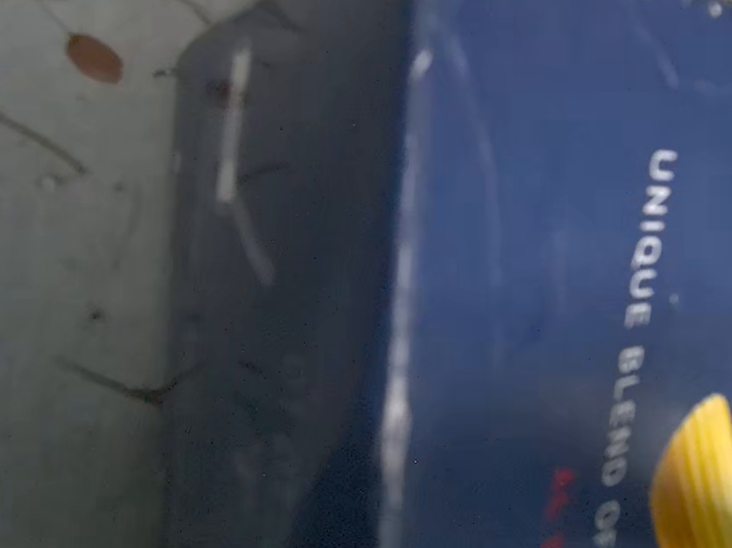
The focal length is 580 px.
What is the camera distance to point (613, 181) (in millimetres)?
61

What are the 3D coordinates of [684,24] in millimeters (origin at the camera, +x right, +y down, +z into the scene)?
(37, -27, 62)

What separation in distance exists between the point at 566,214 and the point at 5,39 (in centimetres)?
8.4

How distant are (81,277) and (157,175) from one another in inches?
0.75

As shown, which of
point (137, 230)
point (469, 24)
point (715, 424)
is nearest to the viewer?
point (469, 24)

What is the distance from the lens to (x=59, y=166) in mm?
98

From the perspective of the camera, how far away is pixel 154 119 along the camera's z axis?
102 millimetres

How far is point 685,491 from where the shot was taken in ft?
0.252

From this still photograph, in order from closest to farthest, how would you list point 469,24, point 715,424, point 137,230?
point 469,24
point 715,424
point 137,230

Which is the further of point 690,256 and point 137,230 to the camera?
point 137,230

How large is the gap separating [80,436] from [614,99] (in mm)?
95

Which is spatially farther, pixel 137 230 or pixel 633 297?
pixel 137 230

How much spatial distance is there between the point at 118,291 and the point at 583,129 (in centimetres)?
7.9

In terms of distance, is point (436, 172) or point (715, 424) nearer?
point (436, 172)

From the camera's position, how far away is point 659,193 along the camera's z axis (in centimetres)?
6.5

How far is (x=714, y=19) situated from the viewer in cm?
6.4

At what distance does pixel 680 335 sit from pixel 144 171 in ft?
0.282

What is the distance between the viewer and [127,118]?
0.330 feet

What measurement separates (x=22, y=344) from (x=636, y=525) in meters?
0.093

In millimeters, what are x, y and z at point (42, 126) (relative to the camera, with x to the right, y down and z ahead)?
(-47, -21, 96)

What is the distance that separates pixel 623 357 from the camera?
66mm

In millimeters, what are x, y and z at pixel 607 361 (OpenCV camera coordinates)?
(28, 9, 65)

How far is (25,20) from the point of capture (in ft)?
0.305
